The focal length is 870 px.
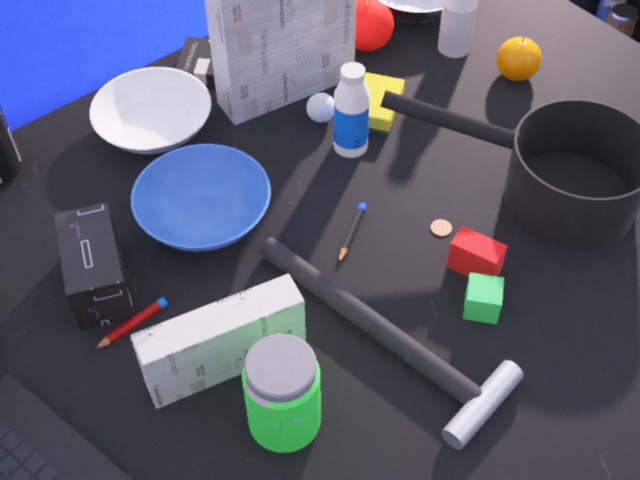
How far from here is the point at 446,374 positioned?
3.027 feet

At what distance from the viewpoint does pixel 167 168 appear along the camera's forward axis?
110.1 cm

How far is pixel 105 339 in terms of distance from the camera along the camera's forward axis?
0.97m

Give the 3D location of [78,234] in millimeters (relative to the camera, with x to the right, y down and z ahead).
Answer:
(-274, -6, 986)

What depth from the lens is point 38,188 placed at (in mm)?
1127

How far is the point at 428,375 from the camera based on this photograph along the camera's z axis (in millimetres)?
934

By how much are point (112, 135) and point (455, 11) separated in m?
0.51

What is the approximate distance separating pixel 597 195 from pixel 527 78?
22.2 centimetres

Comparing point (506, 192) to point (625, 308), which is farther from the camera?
point (506, 192)

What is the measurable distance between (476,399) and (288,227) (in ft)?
1.07

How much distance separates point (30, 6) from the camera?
8.887 ft

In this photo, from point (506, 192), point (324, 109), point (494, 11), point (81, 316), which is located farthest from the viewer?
point (494, 11)

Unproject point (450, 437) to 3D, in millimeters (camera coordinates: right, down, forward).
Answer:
(133, 202, 887)

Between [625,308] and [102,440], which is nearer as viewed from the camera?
[102,440]

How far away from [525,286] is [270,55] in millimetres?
444

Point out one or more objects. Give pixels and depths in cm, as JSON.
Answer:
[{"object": "box", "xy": [215, 339], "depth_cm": 88.0}, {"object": "pencil", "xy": [352, 230], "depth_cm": 106.8}]

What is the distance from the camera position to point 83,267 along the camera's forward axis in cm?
95.6

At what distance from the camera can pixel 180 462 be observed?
888 mm
